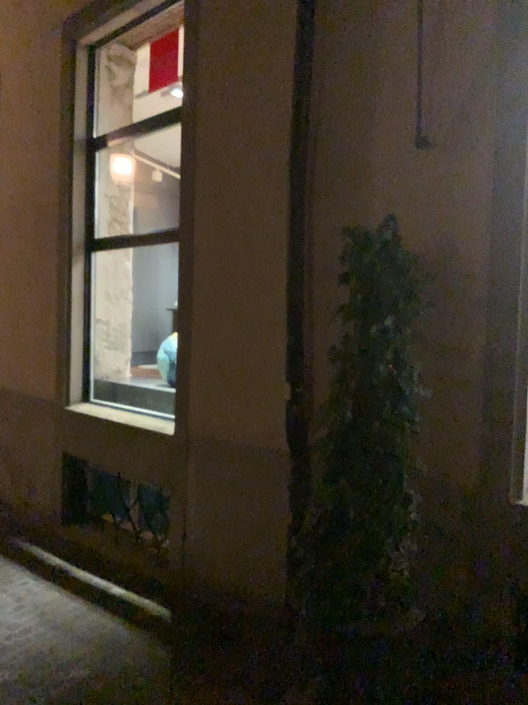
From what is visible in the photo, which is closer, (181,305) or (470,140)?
(470,140)

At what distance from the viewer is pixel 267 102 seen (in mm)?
3447

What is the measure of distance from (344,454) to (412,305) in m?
0.71

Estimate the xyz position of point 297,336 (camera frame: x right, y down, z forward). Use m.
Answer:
(0.20, -0.05, 3.38)

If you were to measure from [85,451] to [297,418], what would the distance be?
2248 mm

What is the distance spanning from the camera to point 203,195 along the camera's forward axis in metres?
3.77

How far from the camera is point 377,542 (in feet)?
8.11

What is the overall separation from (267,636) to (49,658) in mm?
1155

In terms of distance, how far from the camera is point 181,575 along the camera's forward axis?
3.94m

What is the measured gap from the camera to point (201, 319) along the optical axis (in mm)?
3795

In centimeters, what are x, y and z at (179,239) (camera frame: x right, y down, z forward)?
(-56, -70, 394)

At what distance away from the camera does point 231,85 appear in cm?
363

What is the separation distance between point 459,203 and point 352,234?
1.84ft

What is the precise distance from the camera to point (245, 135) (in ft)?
11.7

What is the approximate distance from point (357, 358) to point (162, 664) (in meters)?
1.89

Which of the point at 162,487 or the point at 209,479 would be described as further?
the point at 162,487

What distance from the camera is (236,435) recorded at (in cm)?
361

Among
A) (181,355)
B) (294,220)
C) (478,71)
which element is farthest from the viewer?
(181,355)

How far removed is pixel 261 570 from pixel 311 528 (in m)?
1.04

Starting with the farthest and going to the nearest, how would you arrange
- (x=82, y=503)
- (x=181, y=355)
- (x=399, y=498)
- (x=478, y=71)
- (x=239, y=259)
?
(x=82, y=503)
(x=181, y=355)
(x=239, y=259)
(x=478, y=71)
(x=399, y=498)

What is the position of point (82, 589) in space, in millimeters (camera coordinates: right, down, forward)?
(-1217, 1647, 3988)

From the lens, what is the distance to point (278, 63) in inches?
134
